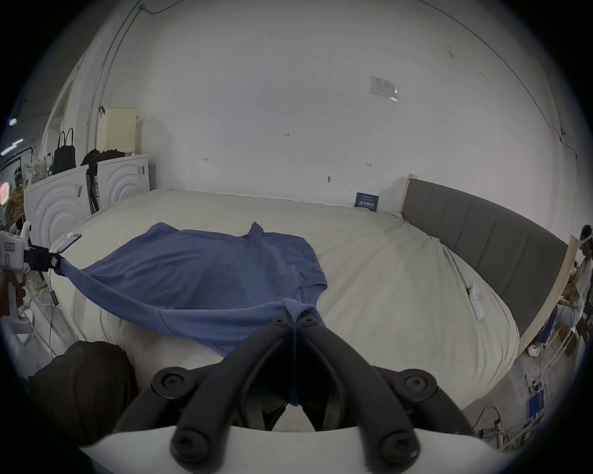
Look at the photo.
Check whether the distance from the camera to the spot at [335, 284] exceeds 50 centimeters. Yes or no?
no
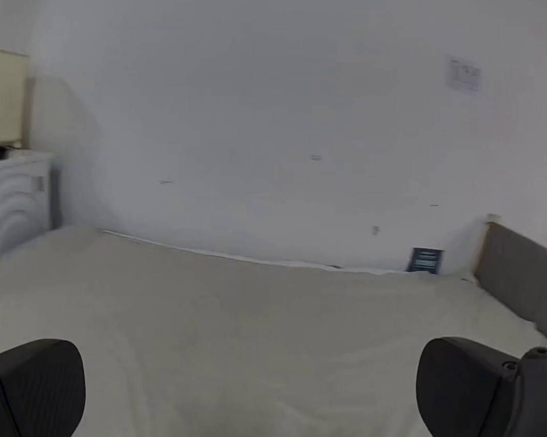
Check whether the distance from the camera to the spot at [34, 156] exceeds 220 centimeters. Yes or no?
no
